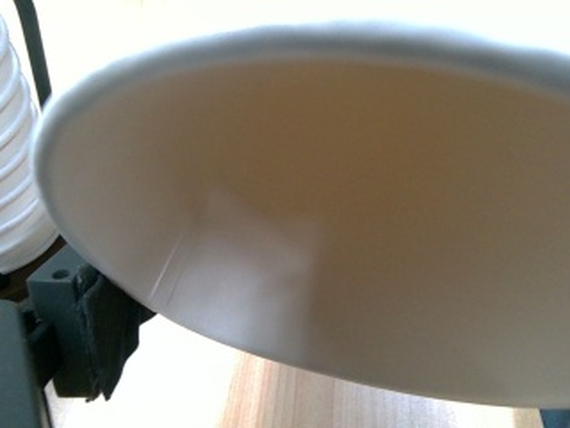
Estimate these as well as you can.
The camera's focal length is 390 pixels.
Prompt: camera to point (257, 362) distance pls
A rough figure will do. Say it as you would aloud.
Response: twenty centimetres

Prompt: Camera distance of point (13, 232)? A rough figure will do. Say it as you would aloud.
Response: seventeen centimetres

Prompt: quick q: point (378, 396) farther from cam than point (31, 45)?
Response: yes

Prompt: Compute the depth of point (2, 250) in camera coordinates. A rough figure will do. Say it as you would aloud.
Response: seventeen centimetres

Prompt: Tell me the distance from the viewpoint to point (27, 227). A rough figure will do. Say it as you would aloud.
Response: eighteen centimetres

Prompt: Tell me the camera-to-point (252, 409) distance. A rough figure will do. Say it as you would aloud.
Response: eighteen centimetres

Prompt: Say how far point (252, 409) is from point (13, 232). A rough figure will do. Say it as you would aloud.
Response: fourteen centimetres

